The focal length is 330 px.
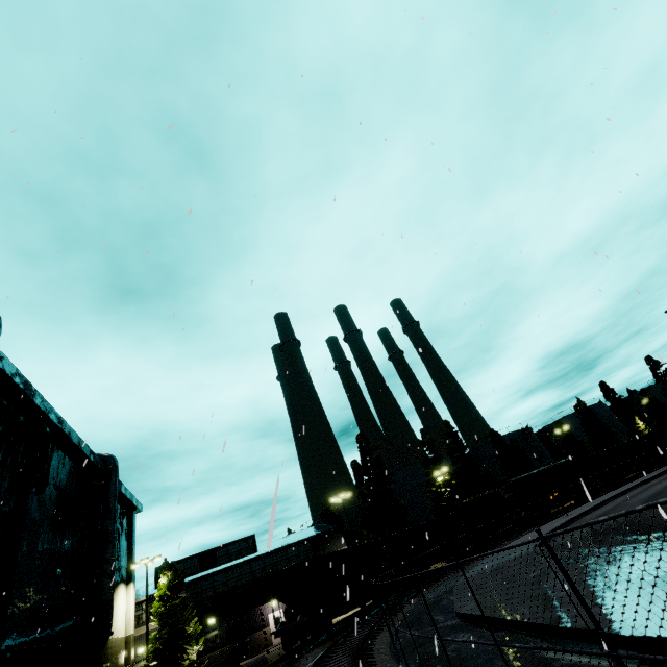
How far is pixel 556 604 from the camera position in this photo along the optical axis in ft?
29.5

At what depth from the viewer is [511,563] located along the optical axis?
761 inches

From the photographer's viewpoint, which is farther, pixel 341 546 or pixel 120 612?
pixel 341 546

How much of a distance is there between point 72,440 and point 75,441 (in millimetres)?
485

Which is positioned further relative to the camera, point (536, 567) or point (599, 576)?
point (536, 567)

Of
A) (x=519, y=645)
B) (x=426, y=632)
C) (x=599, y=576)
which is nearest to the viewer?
(x=519, y=645)

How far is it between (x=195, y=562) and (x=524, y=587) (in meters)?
37.7

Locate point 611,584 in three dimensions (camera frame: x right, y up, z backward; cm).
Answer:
(729, -658, -876)

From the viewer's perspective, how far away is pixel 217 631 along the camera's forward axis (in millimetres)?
32125

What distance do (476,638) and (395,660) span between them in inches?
124

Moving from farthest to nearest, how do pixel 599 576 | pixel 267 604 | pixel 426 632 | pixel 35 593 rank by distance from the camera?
pixel 267 604 → pixel 35 593 → pixel 426 632 → pixel 599 576

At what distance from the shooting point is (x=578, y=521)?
92.7 ft

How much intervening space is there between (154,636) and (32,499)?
19.4 m

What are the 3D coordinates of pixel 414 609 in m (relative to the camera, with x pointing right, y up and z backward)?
(4.67, -15.95, -19.30)

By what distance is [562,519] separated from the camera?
32594 millimetres

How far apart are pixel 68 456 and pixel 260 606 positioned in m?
24.2

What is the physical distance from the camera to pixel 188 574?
3678 cm

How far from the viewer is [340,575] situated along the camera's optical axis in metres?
24.3

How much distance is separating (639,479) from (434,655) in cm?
4482

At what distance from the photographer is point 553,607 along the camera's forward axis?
29.2 feet

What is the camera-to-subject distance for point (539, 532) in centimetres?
384

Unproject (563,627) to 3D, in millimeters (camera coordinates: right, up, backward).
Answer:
(5109, -6545, -7414)

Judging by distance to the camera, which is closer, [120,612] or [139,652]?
[120,612]
